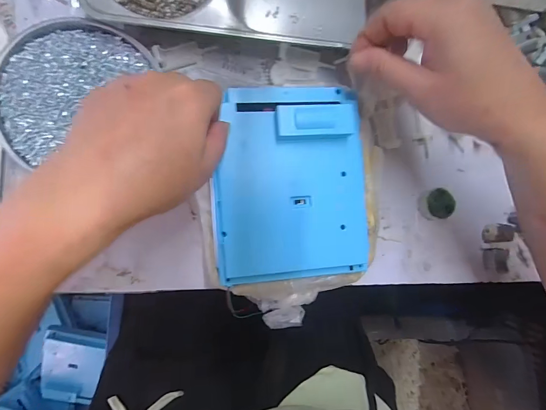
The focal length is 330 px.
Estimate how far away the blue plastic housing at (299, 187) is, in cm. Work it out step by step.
Endpoints: (290, 87), (290, 279)
Actual size ≈ 15.7 cm
Size in the image = 279 - 87 = 192 px
Depth = focal length · actual size / size in the image = 330 · 15.7 / 192 = 27.0 cm
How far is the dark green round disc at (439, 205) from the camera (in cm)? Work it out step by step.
Endpoints: (417, 203), (456, 203)
Actual size ≈ 4.0 cm
Size in the image = 456 - 417 = 39 px
Depth = focal length · actual size / size in the image = 330 · 4.0 / 39 = 33.8 cm
